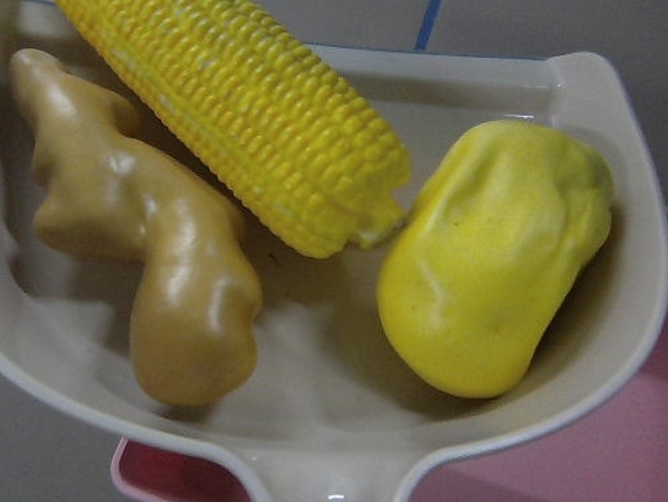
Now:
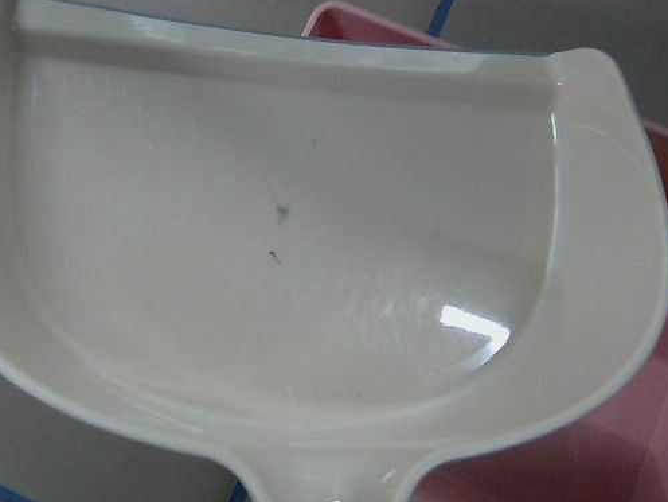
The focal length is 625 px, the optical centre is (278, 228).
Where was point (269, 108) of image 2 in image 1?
hidden
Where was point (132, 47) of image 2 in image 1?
hidden
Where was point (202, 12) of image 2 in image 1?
hidden
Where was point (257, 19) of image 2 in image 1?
hidden
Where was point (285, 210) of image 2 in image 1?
hidden
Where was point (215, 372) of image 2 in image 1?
[149, 417]
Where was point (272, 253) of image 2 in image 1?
hidden
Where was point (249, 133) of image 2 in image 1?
hidden
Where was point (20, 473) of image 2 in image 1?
out of view
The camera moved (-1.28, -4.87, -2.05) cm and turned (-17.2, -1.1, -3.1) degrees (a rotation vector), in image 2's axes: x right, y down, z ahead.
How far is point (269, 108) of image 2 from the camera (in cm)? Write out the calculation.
Match in image 1: hidden, so can't triangulate
Estimated depth ≈ 23.2 cm
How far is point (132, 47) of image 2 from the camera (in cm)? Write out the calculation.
Match in image 1: hidden, so can't triangulate
Estimated depth ≈ 22.9 cm
